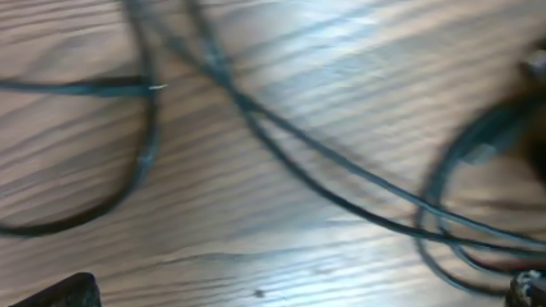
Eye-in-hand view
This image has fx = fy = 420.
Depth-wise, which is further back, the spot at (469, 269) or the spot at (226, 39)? The spot at (469, 269).
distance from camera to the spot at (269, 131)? Around 22.2 centimetres.
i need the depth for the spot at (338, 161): I'd say 22.7 centimetres.
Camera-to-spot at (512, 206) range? Around 23.9 centimetres.
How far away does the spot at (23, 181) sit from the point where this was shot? The spot at (23, 181) sits about 22.1 centimetres away.
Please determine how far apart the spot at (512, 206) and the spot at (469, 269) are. Roughly 4.6 centimetres in a straight line.
